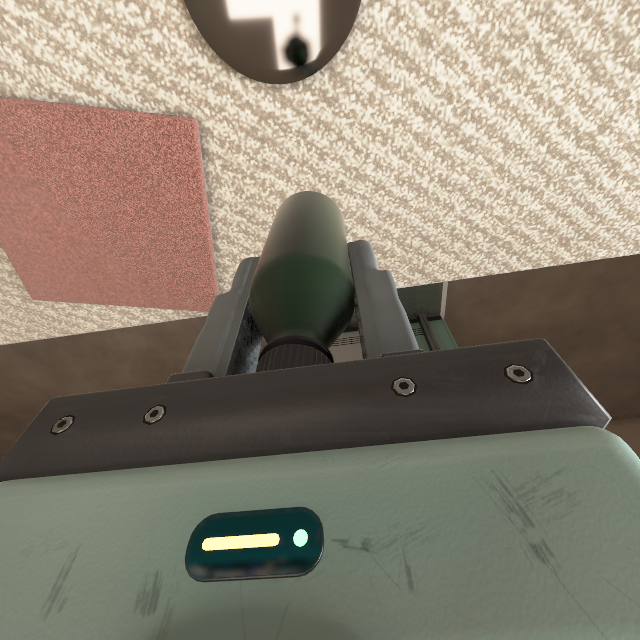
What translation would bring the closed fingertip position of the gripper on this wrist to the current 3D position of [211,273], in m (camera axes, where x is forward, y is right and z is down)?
(0.315, -0.154, -0.044)

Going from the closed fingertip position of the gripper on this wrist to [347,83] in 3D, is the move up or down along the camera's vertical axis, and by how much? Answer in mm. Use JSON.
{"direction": "up", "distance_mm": 226}

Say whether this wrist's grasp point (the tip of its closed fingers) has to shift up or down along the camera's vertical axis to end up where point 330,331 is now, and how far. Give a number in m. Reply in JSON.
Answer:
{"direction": "down", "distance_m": 0.029}

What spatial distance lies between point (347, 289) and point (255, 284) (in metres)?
0.032

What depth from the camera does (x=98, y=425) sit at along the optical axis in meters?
0.065

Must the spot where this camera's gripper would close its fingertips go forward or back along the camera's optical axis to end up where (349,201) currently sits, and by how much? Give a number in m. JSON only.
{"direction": "forward", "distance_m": 0.262}

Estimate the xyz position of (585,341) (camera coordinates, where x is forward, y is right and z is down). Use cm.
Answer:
(156.1, 131.1, 10.6)

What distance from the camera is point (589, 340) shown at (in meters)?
1.557

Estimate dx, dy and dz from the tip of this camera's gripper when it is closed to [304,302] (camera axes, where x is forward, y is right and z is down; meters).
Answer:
(-0.054, 0.001, 0.020)

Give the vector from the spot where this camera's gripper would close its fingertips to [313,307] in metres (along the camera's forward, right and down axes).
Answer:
(-0.053, 0.004, 0.021)

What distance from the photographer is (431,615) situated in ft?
0.114

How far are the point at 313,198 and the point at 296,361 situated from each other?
0.108m

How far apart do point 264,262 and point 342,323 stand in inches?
1.37

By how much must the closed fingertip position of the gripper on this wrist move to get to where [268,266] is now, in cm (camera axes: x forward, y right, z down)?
(-4.4, -1.2, 0.7)

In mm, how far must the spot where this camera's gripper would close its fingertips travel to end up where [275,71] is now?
287

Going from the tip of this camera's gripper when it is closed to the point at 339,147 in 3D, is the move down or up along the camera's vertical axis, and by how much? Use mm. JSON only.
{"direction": "up", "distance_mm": 179}

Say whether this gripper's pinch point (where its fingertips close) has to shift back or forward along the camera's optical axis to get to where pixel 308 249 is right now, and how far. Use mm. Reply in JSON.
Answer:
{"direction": "back", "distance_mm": 41}

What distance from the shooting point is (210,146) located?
37.1cm

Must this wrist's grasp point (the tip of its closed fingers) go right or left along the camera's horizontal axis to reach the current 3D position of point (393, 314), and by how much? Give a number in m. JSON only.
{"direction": "right", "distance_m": 0.028}

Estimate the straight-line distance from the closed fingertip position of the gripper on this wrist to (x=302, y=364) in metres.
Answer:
0.082
